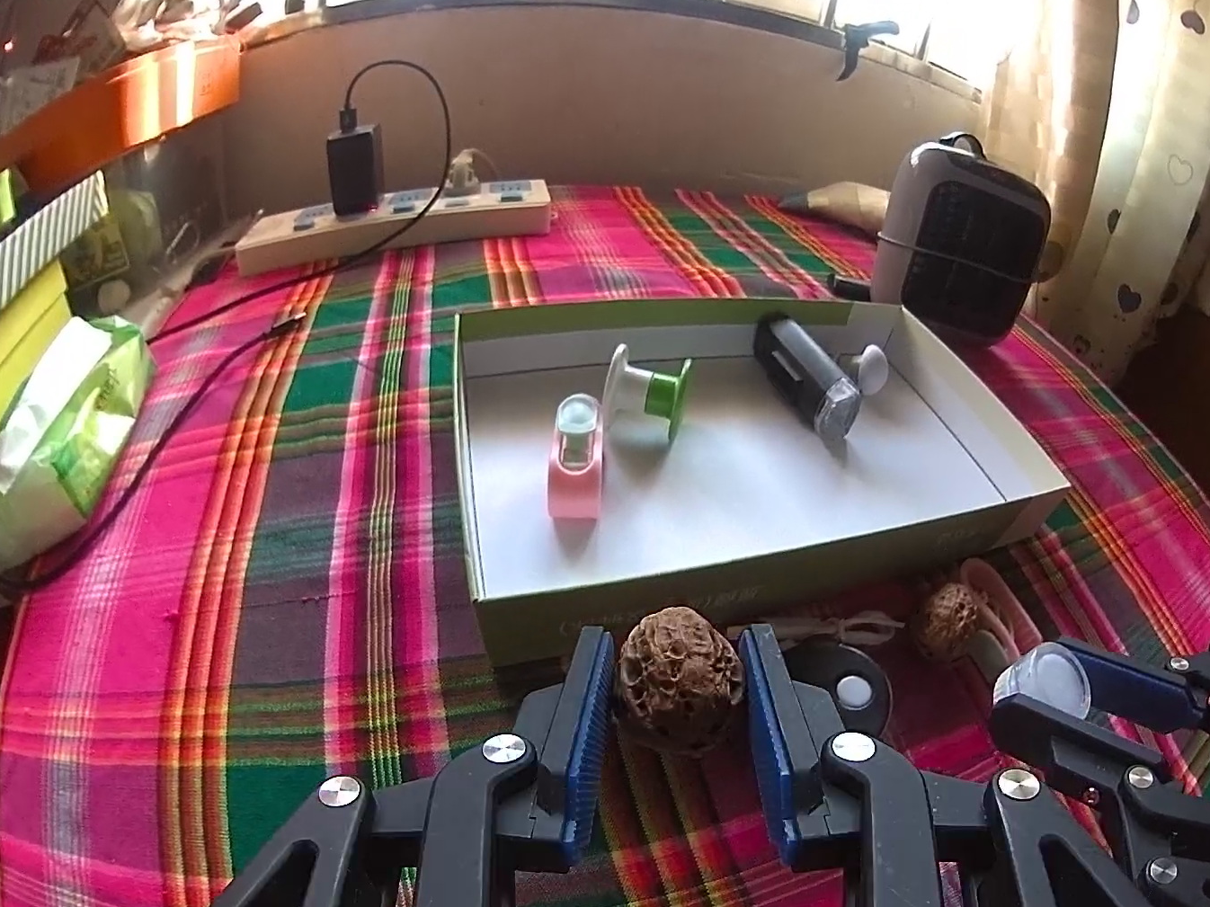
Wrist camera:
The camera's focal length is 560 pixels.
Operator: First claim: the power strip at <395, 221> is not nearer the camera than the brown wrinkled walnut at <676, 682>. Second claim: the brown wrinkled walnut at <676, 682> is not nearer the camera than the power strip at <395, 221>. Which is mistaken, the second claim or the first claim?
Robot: the second claim
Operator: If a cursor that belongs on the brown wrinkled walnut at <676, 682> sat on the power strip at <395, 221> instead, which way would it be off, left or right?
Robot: left
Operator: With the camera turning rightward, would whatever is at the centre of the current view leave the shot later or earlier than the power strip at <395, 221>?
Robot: later
